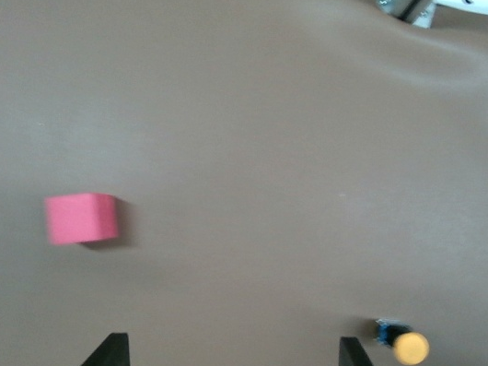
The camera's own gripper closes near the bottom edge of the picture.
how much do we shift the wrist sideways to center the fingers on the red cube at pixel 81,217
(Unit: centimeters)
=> That's 20.5 centimeters to the left.
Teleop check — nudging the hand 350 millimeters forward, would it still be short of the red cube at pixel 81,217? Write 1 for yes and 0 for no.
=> 0
